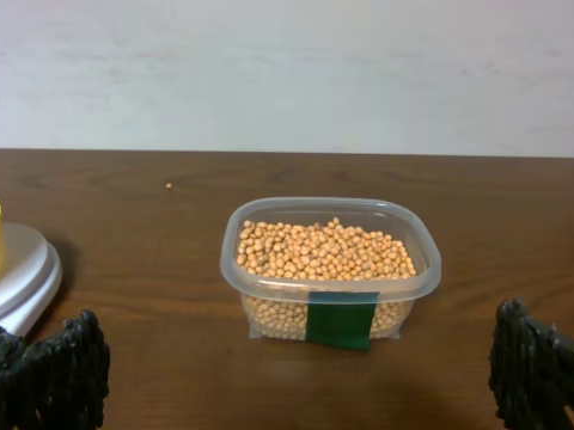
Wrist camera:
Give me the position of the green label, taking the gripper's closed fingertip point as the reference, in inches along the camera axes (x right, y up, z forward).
[1.3, -1.6, 7.0]
